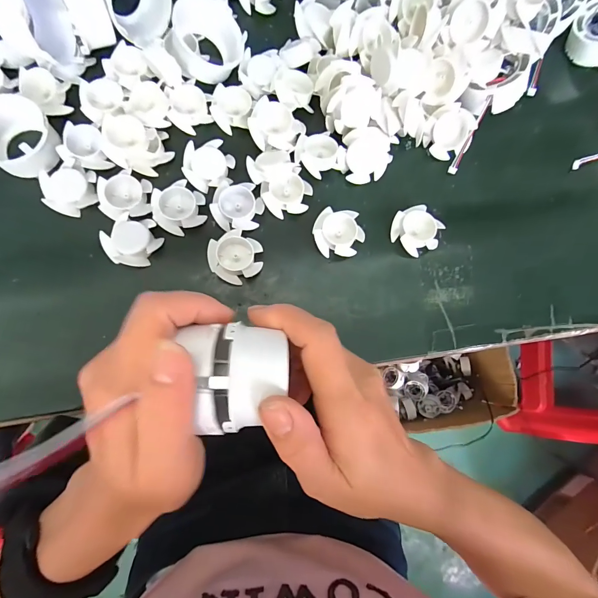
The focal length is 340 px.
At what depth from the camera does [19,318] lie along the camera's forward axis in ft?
0.849

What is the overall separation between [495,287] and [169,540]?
1.490 ft

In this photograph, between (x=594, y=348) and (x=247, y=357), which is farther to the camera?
(x=594, y=348)

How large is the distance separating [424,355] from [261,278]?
0.146 meters

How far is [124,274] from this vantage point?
0.268 m

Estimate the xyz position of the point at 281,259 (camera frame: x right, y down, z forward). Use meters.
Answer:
(-0.013, -0.031, 0.278)

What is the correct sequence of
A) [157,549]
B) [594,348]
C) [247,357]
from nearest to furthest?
[247,357] → [157,549] → [594,348]

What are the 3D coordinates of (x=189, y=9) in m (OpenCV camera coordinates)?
(-0.087, -0.230, 0.286)

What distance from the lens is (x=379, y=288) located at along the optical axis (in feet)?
0.909

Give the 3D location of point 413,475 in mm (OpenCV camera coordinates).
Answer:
(65, 99, 180)

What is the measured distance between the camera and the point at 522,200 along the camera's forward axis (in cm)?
30.1

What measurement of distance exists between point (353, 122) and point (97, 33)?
0.214 meters

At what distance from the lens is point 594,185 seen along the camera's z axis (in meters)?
0.305

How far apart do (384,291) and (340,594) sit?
0.731 feet

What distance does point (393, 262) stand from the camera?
28.1 centimetres

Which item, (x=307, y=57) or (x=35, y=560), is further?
(x=307, y=57)

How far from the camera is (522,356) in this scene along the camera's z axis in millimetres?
905

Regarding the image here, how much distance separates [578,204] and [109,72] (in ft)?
1.365

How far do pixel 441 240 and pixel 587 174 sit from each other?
15.9 cm

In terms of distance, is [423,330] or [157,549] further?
[157,549]

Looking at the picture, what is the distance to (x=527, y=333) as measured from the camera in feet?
0.904

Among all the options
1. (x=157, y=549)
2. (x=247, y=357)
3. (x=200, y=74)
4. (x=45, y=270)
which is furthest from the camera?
(x=157, y=549)

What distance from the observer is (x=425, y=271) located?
0.283 m
